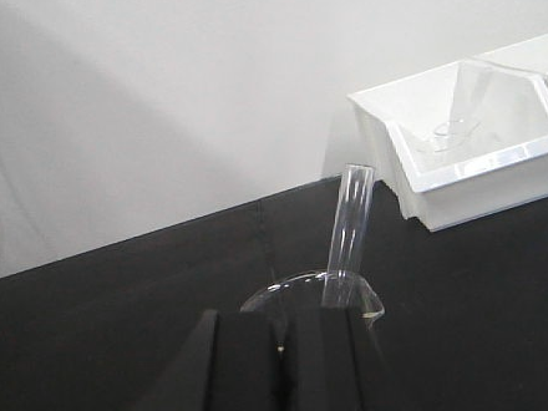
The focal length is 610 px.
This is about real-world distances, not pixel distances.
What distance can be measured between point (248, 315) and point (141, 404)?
0.028 m

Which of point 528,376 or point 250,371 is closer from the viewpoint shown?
point 250,371

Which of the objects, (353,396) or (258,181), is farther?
(258,181)

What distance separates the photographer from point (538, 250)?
0.517m

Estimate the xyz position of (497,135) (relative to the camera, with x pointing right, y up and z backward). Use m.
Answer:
(0.242, 0.076, -0.663)

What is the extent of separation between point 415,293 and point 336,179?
33.5 centimetres

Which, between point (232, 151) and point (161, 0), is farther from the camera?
point (232, 151)

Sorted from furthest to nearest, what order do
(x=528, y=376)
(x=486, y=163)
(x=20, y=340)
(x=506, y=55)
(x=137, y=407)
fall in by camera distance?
(x=506, y=55), (x=20, y=340), (x=486, y=163), (x=528, y=376), (x=137, y=407)

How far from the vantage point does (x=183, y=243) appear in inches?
30.32

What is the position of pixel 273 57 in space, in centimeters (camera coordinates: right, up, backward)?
(0.0, 19.0, -79.2)

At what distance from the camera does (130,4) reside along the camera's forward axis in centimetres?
75.6

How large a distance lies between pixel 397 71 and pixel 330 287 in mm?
519

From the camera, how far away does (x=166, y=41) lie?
77.3cm

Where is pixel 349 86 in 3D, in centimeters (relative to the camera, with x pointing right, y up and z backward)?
(10.1, 15.7, -81.3)

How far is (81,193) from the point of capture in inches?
32.44

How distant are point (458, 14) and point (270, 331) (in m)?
0.782

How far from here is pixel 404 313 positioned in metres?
0.488

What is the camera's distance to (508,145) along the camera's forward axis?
64.2 centimetres

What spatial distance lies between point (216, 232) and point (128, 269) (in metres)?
0.114

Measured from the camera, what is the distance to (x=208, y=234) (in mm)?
774

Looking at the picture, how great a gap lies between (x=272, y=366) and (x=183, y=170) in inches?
29.33

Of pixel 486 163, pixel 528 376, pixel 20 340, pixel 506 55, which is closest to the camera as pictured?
pixel 528 376

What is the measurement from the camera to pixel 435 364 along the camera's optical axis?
1.388 ft
